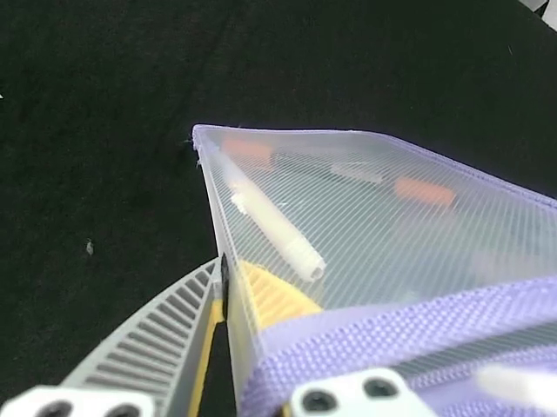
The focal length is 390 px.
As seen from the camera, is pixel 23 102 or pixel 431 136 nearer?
pixel 23 102

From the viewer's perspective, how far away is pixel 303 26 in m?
0.27

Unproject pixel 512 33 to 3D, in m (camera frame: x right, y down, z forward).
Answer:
(0.184, -0.138, 0.311)

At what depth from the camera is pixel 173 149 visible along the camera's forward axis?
0.25 meters

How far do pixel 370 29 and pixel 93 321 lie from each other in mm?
268

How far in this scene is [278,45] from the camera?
0.26 metres

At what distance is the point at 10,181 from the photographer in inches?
9.04

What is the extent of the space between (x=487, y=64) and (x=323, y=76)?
14.6cm

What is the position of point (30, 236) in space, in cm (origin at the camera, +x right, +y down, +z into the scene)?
(-14.7, 1.7, 23.4)

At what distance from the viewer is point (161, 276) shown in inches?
10.04

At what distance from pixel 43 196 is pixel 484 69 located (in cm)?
33.2

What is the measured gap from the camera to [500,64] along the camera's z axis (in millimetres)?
322

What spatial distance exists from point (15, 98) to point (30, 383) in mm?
170

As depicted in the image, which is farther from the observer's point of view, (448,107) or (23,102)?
(448,107)

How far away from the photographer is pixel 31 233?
0.23 m

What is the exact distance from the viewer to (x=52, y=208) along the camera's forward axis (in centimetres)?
23.6
